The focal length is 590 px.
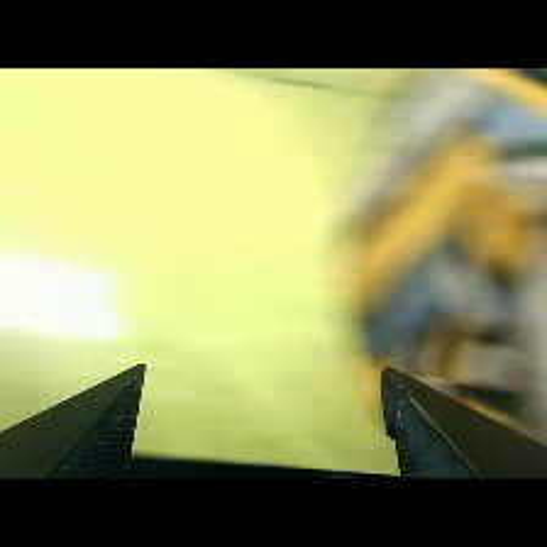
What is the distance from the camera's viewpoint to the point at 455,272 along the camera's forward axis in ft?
1.33

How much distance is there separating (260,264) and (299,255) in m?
0.03

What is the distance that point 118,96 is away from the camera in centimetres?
36.6

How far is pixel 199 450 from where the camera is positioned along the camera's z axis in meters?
0.39

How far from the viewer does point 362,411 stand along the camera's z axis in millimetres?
402

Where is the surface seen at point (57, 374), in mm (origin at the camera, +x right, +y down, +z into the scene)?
(-126, 58, 374)

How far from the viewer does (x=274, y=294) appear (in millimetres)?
393

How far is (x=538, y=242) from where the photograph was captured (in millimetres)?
412

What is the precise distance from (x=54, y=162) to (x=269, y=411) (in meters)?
0.21

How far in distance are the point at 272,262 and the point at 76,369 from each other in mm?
144

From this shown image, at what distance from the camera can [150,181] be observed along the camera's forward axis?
373 mm

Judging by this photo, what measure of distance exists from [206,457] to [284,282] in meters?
0.13

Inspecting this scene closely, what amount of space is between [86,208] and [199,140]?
0.273 feet

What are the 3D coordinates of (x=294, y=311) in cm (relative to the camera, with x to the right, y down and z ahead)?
(2.6, 1.9, 39.6)

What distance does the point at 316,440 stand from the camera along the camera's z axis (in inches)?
15.69

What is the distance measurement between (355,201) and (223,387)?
15.3cm

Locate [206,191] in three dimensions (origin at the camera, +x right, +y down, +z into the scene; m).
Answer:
(-0.032, -0.059, 0.380)

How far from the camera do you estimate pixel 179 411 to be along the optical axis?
0.39 metres
